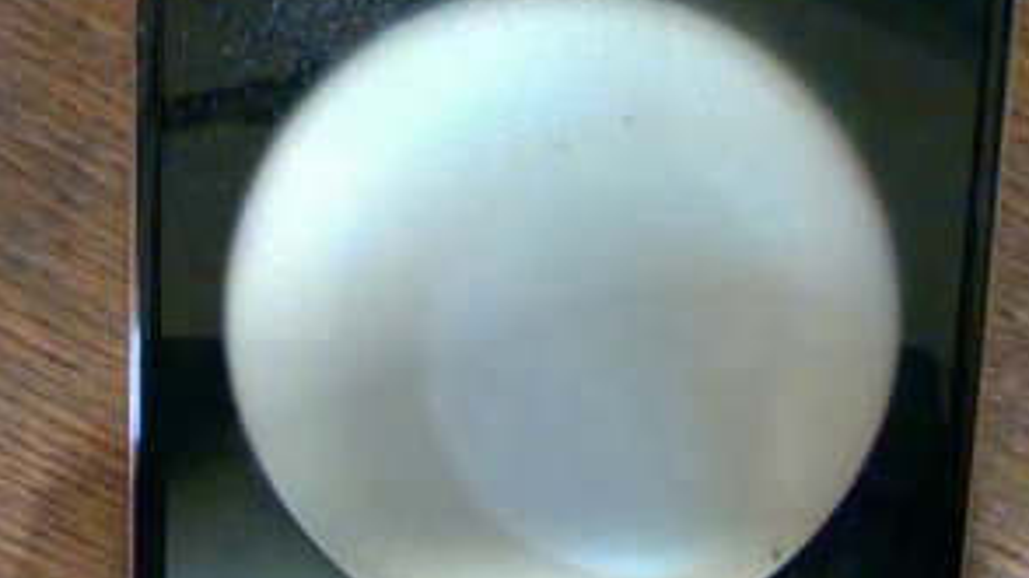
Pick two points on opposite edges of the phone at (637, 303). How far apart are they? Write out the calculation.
Physical size ≈ 7.7 cm
Opposite edges: (137, 295), (981, 309)
Size in pixels = √((981 - 137)² + (309 - 295)²) = 844 px
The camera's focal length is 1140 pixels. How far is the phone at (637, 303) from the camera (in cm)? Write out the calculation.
Distance from the camera = focal length × physical size / size in pixels = 1140 × 7.7 / 844 = 10.4 cm
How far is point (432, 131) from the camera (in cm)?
10.0
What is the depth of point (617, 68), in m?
0.100
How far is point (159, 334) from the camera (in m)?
0.103
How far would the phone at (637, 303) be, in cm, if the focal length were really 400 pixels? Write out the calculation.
Distance from the camera = focal length × physical size / size in pixels = 400 × 7.7 / 844 = 3.6 cm
